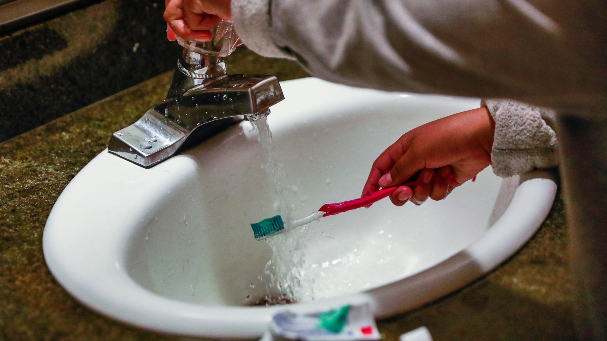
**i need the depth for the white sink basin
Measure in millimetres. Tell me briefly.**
Roughly 673 millimeters.

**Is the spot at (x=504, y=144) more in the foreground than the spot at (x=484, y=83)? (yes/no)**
No.

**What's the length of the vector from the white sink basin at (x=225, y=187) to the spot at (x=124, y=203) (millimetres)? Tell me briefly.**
Roughly 107 millimeters in a straight line.

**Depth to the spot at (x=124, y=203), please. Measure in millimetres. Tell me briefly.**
Depth: 595 millimeters.

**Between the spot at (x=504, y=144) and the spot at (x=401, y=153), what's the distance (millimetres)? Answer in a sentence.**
The distance is about 112 millimeters.

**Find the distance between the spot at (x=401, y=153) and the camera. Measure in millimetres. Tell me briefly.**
Maybe 675 millimeters.

